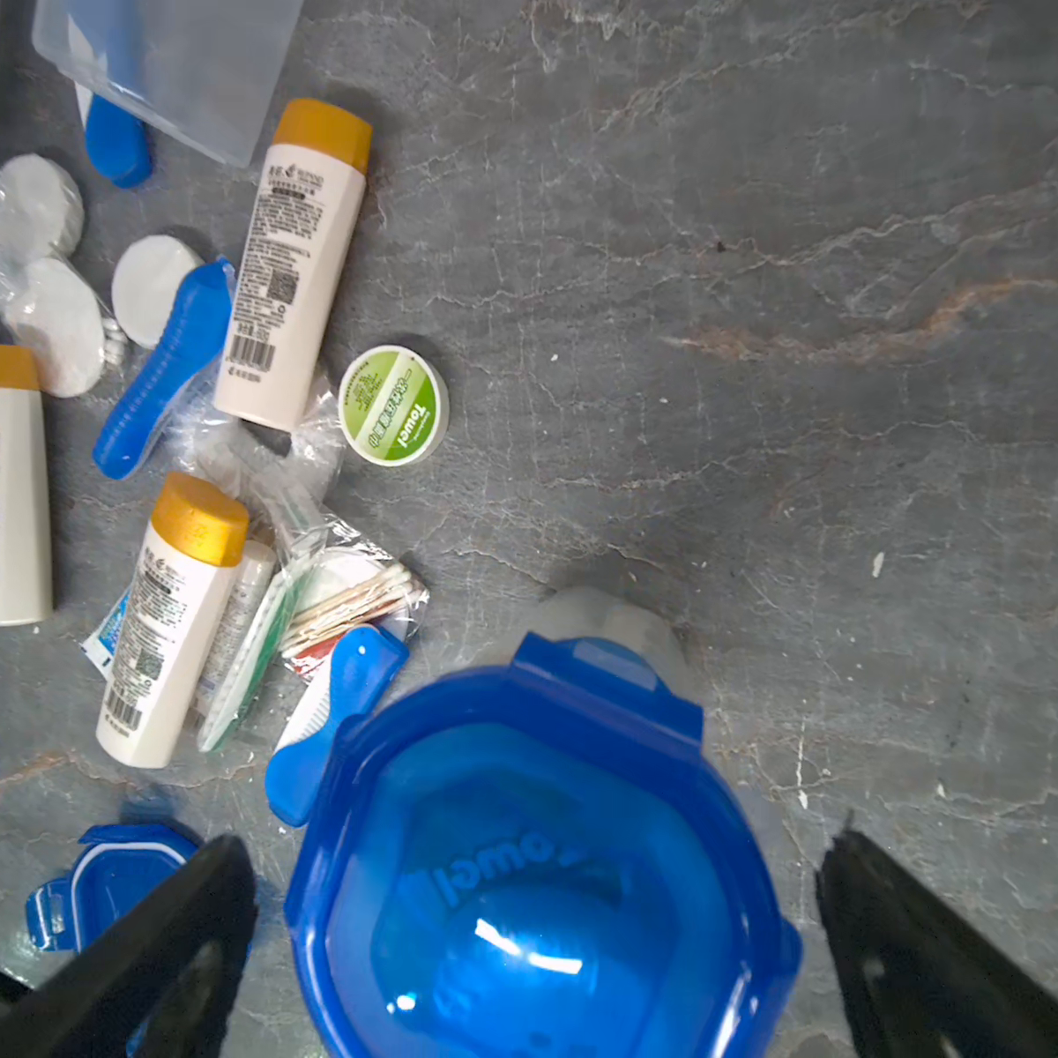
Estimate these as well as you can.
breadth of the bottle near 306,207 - 0.037 meters
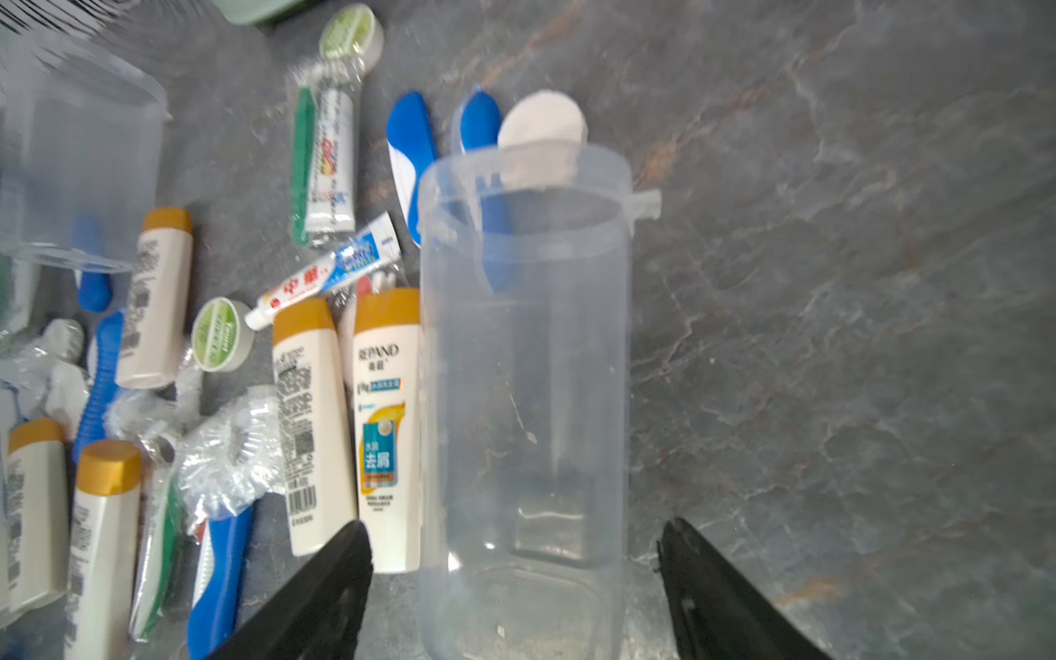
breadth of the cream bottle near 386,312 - 0.031 meters
